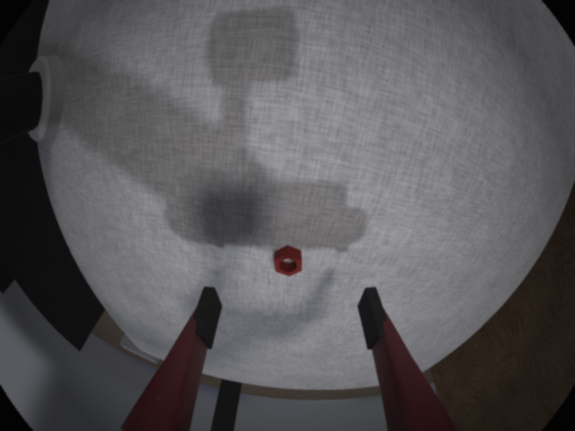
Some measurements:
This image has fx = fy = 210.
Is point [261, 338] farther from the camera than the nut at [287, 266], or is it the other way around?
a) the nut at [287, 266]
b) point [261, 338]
b) point [261, 338]
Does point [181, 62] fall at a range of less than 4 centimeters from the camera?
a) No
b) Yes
a) No
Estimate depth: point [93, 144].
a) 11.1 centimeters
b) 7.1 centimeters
a) 11.1 centimeters
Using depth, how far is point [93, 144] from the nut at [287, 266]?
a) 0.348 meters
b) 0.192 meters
b) 0.192 meters
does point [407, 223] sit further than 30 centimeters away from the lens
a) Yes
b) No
b) No
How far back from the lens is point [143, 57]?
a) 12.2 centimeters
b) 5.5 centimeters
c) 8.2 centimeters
c) 8.2 centimeters
